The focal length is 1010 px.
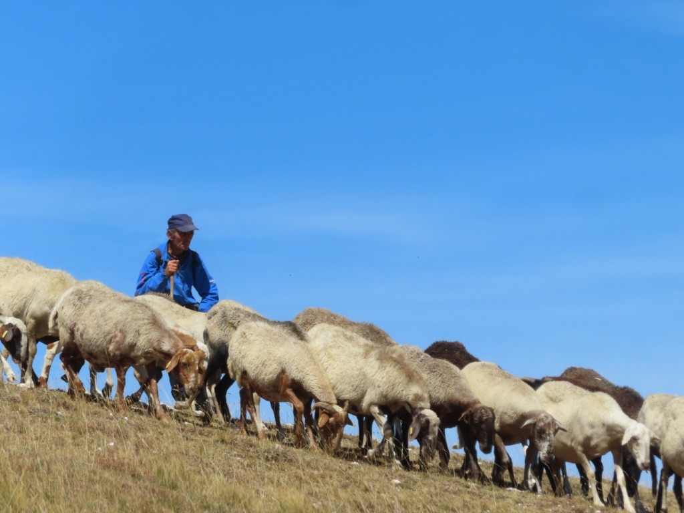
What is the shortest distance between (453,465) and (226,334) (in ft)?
15.4

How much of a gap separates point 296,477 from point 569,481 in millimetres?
7980

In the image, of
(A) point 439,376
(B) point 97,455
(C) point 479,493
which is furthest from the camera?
(A) point 439,376

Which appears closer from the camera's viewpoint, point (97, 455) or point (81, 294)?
point (97, 455)

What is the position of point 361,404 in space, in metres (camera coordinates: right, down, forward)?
(0.30, 2.33, 15.93)

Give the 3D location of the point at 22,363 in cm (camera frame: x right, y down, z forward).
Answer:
(-530, 178, 1681)

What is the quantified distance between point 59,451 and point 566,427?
8.65 meters

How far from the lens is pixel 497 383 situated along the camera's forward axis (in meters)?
17.5

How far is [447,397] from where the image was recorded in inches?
648

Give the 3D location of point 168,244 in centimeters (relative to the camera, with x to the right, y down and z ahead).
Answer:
(-326, -23, 1903)

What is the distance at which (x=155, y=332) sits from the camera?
1522 cm

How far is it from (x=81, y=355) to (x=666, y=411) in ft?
30.9

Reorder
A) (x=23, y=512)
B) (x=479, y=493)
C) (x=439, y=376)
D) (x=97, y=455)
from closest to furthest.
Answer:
(x=23, y=512) → (x=97, y=455) → (x=479, y=493) → (x=439, y=376)

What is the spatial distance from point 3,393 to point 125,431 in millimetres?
2473

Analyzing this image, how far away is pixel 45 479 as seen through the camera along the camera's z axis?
10.5m

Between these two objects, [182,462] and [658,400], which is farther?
[658,400]

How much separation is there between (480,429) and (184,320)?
5.53 m

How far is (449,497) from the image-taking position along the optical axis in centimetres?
1315

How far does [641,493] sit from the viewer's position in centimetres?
1909

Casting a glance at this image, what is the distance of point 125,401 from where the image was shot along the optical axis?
15.8 metres

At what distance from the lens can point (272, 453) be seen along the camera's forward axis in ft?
44.5

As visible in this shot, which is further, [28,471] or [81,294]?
[81,294]

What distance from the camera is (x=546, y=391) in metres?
17.6
